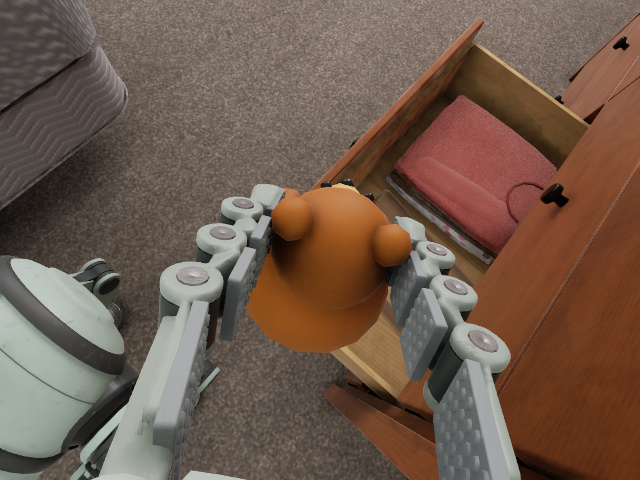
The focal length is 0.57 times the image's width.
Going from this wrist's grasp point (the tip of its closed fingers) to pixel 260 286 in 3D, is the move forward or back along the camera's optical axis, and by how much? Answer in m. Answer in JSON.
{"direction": "forward", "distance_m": 0.023}

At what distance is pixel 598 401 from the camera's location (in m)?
0.215

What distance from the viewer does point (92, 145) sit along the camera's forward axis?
43.34 inches

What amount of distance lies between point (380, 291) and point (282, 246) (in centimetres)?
6.4

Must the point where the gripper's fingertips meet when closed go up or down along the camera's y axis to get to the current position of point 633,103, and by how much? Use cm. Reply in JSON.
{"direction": "up", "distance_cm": 20.2}

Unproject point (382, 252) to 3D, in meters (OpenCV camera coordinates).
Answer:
(0.021, 0.004, 0.127)

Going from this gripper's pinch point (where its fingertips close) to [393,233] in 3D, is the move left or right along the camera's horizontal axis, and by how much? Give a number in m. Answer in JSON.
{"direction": "right", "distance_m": 0.019}

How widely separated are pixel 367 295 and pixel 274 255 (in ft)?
0.127

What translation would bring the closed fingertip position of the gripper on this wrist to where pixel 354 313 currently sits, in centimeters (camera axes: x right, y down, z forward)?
(1.0, 3.2, 2.0)

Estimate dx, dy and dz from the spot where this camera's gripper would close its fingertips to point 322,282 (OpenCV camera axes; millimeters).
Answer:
(-5, 13, -19)

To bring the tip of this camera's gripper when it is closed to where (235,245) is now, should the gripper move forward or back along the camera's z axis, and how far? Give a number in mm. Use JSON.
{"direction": "back", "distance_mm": 41}

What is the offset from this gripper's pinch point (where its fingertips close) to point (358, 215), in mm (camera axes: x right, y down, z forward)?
(8, -11, -17)

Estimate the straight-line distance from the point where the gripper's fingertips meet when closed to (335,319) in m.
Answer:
0.038

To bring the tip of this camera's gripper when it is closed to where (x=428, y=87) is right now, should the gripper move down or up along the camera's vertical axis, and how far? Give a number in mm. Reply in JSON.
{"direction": "up", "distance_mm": 292}

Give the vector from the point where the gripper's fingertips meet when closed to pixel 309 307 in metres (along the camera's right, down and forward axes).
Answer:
(-0.010, 0.028, 0.012)

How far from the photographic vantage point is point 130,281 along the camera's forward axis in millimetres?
1001

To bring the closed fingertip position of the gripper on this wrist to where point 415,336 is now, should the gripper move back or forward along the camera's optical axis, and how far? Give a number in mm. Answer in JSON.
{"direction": "back", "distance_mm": 38}

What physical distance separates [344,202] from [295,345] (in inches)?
3.46

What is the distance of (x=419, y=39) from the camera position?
1349mm

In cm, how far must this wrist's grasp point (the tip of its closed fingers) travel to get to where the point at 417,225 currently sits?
3.7
